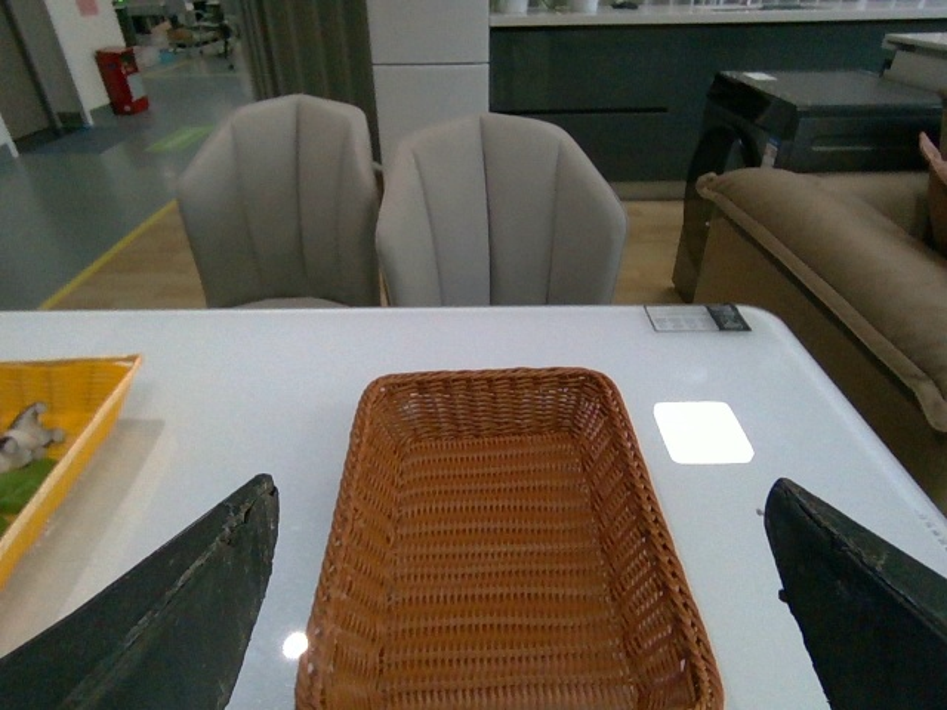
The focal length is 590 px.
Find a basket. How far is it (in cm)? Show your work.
Location: (500, 568)
Opposite edges: (329, 539), (669, 539)
Size in pixels = 669 - 329 = 340 px
Actual size ≈ 24.0 cm
Depth = focal length · actual size / size in pixels = 590 · 24.0 / 340 = 41.6 cm
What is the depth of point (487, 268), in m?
1.088
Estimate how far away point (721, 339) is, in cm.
79.3
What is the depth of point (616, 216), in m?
0.989
